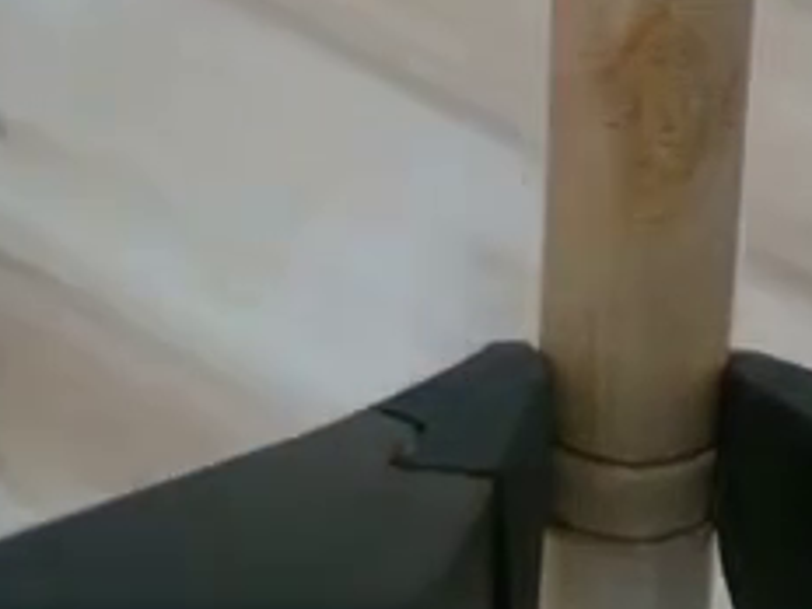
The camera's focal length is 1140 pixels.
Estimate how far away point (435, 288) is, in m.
0.25
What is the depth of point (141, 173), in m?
0.25
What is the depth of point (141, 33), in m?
0.27
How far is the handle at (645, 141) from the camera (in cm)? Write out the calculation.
Physical size ~ 1.6 cm
Edges: (549, 137), (744, 147)
Apparent size = sqrt((744 - 549)**2 + (147 - 137)**2) = 195 px
Depth = focal length * physical size / apparent size = 1140 * 1.6 / 195 = 9.4 cm
